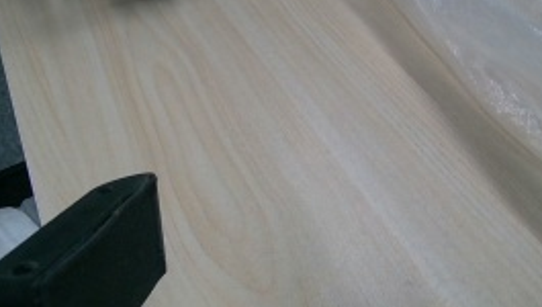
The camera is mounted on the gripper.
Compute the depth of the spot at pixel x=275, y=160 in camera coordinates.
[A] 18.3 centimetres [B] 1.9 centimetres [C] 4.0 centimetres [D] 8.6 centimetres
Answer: A
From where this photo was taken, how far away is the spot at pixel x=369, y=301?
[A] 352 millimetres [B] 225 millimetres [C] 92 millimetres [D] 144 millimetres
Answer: D
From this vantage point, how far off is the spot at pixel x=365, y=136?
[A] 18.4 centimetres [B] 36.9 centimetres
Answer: A
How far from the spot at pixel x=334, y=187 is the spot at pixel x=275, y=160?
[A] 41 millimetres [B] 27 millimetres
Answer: B
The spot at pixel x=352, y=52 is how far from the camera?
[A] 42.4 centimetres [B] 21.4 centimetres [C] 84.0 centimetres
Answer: B
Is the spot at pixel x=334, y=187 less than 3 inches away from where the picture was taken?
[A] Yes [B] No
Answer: B
